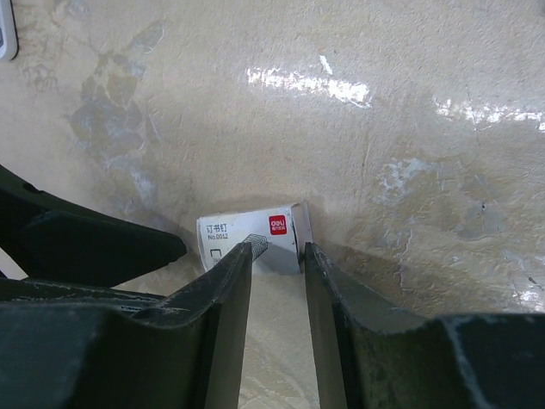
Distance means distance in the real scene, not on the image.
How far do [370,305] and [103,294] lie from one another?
0.362 ft

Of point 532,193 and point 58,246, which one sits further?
point 58,246

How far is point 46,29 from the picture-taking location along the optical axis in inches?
10.07

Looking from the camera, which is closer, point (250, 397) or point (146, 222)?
point (250, 397)

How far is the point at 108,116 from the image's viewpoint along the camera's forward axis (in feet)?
0.752

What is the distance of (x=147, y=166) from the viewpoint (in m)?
0.215

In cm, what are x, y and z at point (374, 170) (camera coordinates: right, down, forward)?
(4.2, -1.4, 14.1)

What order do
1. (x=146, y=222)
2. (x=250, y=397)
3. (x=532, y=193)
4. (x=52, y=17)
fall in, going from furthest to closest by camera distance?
(x=52, y=17), (x=146, y=222), (x=250, y=397), (x=532, y=193)

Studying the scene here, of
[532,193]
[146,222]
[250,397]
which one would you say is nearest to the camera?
[532,193]

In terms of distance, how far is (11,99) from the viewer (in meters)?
0.298

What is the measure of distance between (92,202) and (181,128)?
108mm

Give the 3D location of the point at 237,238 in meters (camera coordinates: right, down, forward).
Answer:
(-0.016, 0.016, 0.159)

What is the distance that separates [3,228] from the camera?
0.518 feet

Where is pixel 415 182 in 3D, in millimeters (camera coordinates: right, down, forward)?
(56, -9, 132)

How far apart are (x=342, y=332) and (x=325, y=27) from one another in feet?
0.423

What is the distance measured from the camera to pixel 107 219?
0.575 feet

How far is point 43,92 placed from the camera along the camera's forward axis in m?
0.269

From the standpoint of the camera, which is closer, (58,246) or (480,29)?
(480,29)

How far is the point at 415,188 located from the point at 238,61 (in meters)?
0.105

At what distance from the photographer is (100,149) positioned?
0.239 meters

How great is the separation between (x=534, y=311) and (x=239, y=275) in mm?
85

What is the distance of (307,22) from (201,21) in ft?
0.206

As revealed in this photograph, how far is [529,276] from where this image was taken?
4.56 inches
